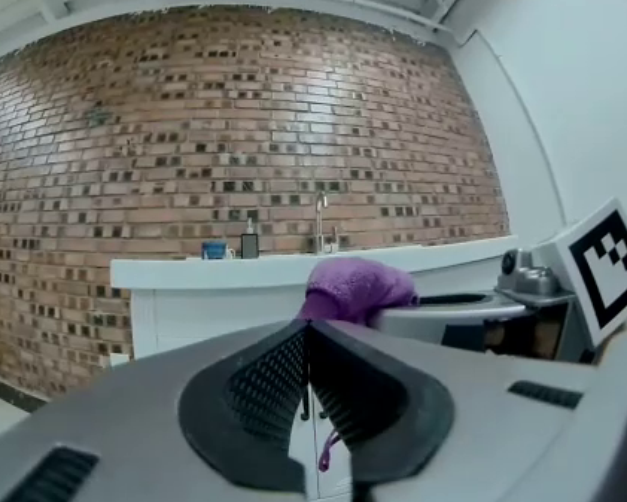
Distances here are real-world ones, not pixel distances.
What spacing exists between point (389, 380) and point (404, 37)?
6.964 feet

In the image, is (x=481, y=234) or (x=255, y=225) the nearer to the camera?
(x=255, y=225)

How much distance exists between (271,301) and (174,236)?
60.4 centimetres

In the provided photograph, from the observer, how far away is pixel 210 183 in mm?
826

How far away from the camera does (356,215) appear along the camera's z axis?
0.97m

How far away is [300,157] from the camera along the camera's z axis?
3.034 ft

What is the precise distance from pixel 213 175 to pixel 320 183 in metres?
0.46

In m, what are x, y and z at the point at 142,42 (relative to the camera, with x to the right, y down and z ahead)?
(-0.994, -1.153, 0.739)

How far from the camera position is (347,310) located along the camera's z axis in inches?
5.15

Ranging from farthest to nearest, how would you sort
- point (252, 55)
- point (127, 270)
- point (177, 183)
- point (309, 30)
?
point (309, 30)
point (252, 55)
point (177, 183)
point (127, 270)

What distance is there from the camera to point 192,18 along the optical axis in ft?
2.67

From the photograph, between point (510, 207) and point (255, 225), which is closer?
point (255, 225)

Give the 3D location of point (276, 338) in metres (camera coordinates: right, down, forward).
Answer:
(-0.015, 0.037, 0.093)

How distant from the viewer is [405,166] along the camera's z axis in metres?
1.06

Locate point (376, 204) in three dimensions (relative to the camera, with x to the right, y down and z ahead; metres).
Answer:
(0.290, -0.208, 0.999)

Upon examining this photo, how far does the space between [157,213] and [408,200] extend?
1134 millimetres

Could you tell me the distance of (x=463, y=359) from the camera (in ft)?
0.23

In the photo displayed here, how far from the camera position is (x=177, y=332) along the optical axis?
14.65 inches

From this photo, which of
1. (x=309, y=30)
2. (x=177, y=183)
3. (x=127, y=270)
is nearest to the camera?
(x=127, y=270)

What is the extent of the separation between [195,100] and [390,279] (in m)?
1.14

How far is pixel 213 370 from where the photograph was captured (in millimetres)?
67

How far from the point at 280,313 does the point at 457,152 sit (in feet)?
4.64

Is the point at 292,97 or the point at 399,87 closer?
the point at 292,97
